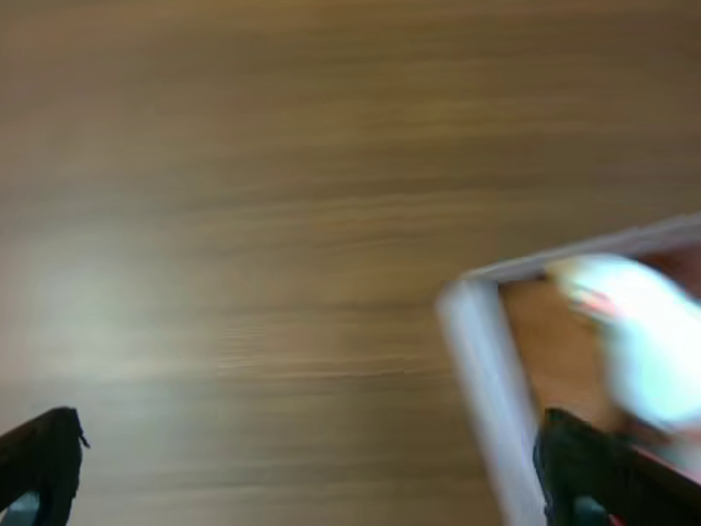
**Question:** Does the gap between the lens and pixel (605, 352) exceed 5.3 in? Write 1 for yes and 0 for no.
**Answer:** 1

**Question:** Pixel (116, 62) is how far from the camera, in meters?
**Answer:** Roughly 0.458 m.

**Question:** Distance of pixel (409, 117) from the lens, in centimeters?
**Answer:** Roughly 44.5 cm.

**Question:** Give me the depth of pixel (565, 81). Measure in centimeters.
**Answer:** Roughly 45.9 cm.

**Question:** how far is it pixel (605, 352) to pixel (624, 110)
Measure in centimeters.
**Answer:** Roughly 25.1 cm.

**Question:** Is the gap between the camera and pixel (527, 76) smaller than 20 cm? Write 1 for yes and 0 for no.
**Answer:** 0

